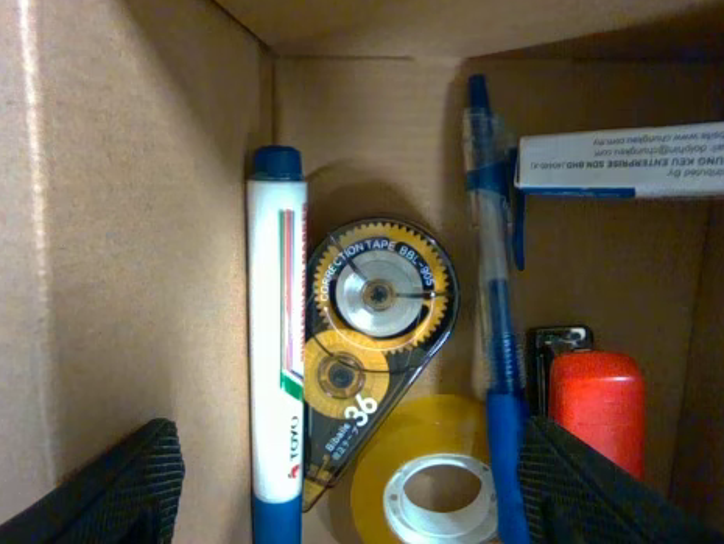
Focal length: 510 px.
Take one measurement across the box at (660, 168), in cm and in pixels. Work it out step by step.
Real span ≈ 1.5 cm
Edges: (660, 128), (660, 197)
Span in the image = 197 − 128 = 69 px
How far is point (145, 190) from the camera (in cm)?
8.9
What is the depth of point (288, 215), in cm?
13.1
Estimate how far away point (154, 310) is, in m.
0.094
